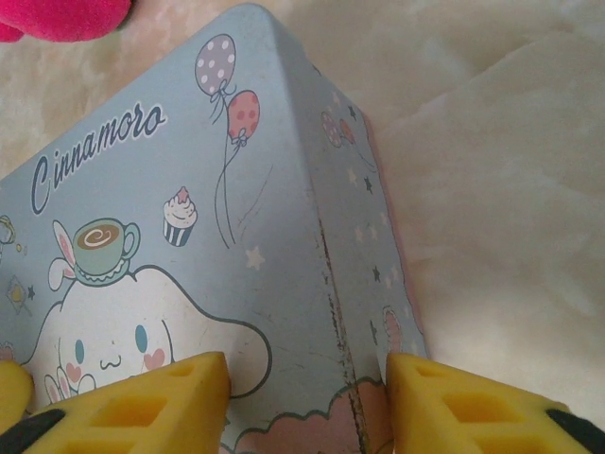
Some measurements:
For the log: distance between the point at x=21, y=221 and the point at x=361, y=301? Answer in centimetres. Answer in JSON. -> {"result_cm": 14.6}
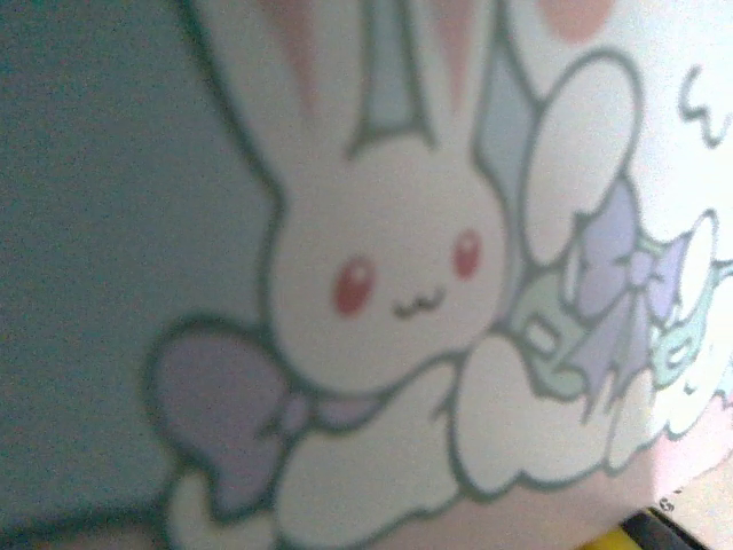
For the log: distance between the point at x=383, y=456 and the point at x=288, y=465? Answer in centimetres. Answer in JSON. -> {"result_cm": 0.6}
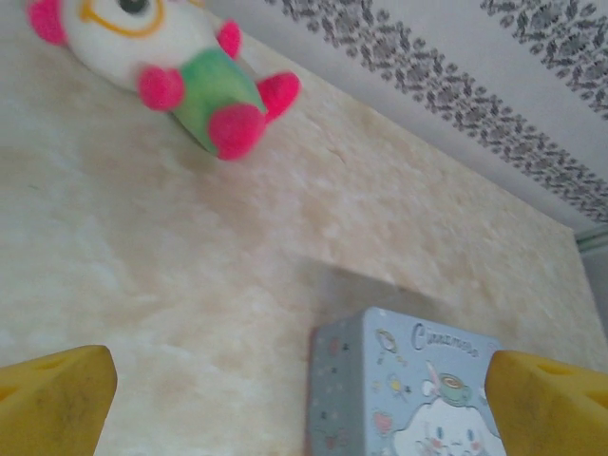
For the log: distance between the point at x=233, y=294 and the point at x=187, y=93? Answer in centimetres. Answer in JSON. -> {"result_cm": 16.6}
